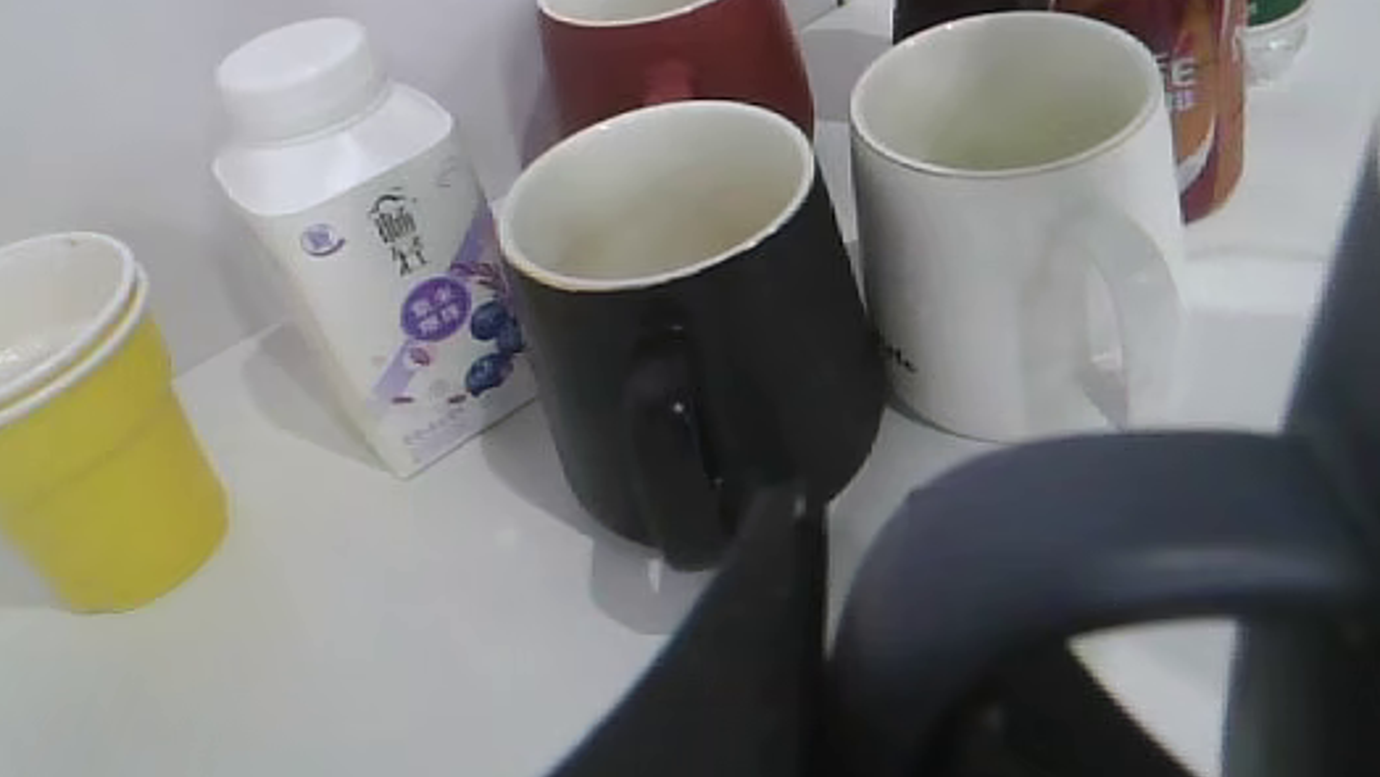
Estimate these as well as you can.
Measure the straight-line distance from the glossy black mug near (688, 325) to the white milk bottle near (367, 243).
0.106 m

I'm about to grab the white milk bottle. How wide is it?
0.057 m

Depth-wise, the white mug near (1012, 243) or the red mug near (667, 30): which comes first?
The white mug

